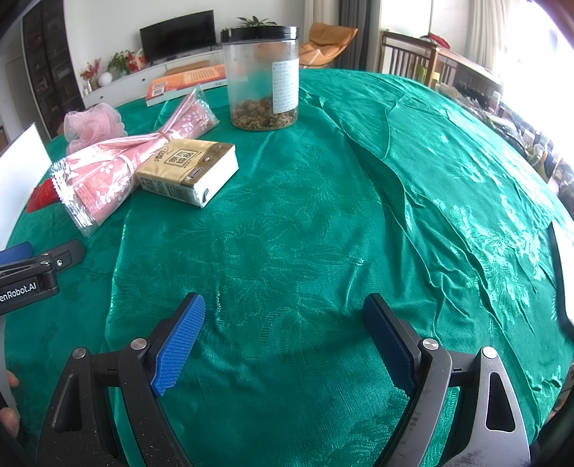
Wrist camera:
How far is the spot at x=178, y=303 from me, looking through this camera?
0.118 meters
0.072 meters: is the spot at x=94, y=159 farther than that from the camera? Yes or no?
yes
Looking at this photo, what's the depth of the spot at x=220, y=198?
0.171 meters
Estimate the distance that separates the spot at x=178, y=303 and the spot at x=203, y=197.
0.078 meters
Need depth of the spot at x=97, y=192 from the camera.
0.142 meters
how far is it the spot at x=361, y=185 to the spot at x=220, y=198
0.113 meters
How far off is the spot at x=432, y=132 from whoever took this picture?
0.268 meters
